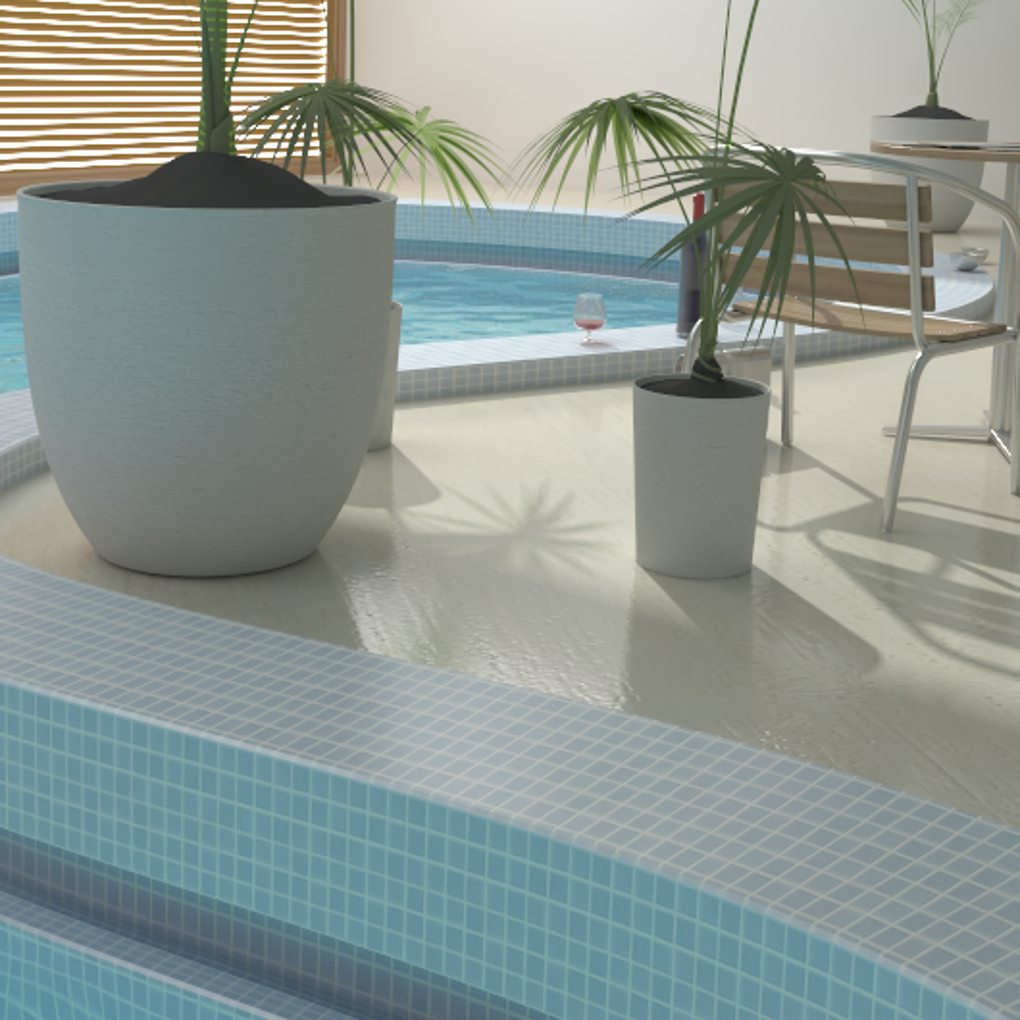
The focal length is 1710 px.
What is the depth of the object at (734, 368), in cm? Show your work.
Edges: (677, 360), (772, 401)
Real span ≈ 24.7 cm
Span in pixels = sqrt((772 - 677)^2 + (401 - 360)^2) = 103 px
Distance from the camera = focal length * real span / span in pixels = 1710 * 24.7 / 103 = 410.1 cm
